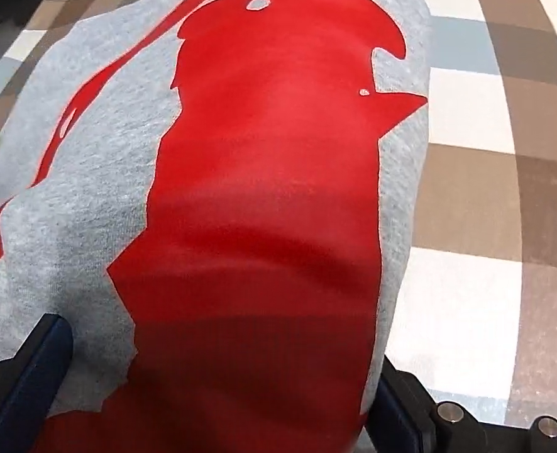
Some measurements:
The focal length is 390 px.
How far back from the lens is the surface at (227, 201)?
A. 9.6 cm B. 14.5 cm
A
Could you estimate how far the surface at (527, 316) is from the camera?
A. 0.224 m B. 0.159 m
B
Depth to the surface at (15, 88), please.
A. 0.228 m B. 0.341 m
B
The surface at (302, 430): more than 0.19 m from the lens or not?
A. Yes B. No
B
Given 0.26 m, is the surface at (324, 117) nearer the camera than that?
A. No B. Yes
B
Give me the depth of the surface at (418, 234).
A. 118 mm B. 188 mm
B
